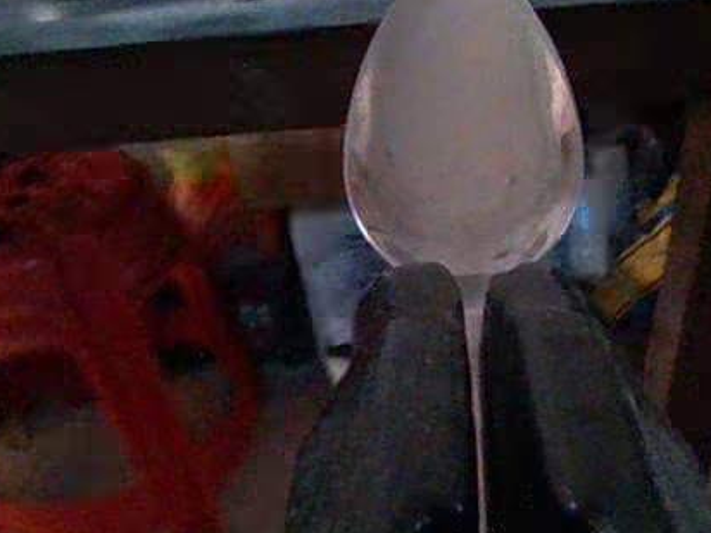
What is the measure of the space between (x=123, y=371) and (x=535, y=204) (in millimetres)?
743

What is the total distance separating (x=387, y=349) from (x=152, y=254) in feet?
2.563

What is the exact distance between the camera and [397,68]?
5.01 inches

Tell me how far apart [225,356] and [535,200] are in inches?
38.29

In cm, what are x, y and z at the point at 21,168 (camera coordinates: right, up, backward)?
(-41.6, 12.3, -88.4)

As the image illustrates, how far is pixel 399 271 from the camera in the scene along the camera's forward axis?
0.318 feet

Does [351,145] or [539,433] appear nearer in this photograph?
[539,433]

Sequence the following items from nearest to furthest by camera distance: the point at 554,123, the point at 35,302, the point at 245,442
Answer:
the point at 554,123 < the point at 35,302 < the point at 245,442

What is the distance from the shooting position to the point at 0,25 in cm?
44.0

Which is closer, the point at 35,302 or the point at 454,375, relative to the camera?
the point at 454,375

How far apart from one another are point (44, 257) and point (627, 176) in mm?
768

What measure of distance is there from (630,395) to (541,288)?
0.070 ft

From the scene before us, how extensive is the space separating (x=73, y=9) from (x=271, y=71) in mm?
131

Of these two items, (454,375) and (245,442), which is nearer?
(454,375)

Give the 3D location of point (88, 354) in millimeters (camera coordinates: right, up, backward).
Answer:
(-289, -95, -771)

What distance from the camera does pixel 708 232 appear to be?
1.720 ft

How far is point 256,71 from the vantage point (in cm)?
45.6

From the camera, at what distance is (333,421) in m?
0.069

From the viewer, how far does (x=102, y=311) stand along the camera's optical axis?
75.9 cm

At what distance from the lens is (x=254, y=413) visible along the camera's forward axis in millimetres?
1069

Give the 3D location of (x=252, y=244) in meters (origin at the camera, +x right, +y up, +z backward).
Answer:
(-0.164, 0.037, -1.120)

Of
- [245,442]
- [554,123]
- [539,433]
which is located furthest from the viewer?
[245,442]

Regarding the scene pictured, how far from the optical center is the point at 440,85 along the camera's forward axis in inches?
4.88
